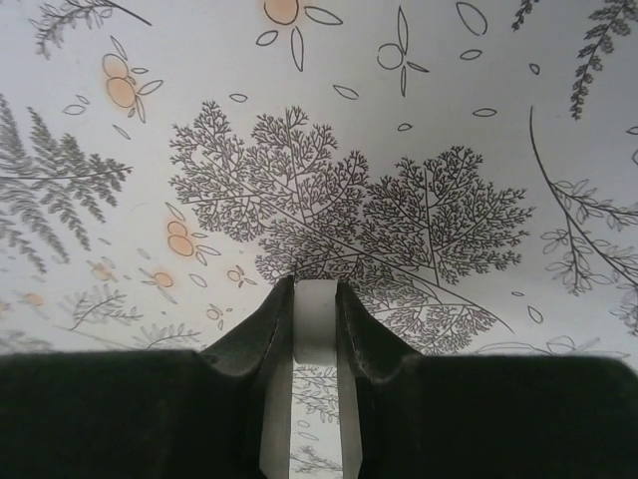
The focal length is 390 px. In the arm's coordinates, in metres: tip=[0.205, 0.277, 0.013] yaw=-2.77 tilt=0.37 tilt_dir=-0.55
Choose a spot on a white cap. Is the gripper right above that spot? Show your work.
White cap: at (314, 322)
Going straight down, the gripper lands at: (316, 288)
Error right in the picture ≈ 0.004 m
Error up in the picture ≈ 0.001 m
Picture right, in the arm's axes = (cos(yaw), sin(yaw)) = (cos(-2.77), sin(-2.77)) = (-0.932, -0.363)
Picture up, in the arm's axes = (-sin(yaw), cos(yaw)) = (0.363, -0.932)
Move = error right × picture right + error up × picture up = 0.004 × (-0.932, -0.363) + 0.001 × (0.363, -0.932) = (-0.003, -0.002) m
Goal = tip + move = (0.205, 0.277) + (-0.003, -0.002) = (0.202, 0.275) m
Distance to move = √((-0.003)² + (-0.002)²) = 0.004 m
Lined up (within 0.02 m)? 0.004 < 0.02, so yes
